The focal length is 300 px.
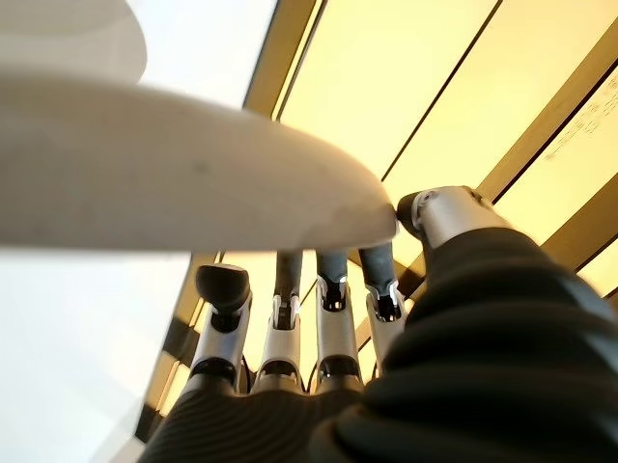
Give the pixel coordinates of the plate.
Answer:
(146, 184)

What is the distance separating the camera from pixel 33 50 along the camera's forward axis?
0.223m
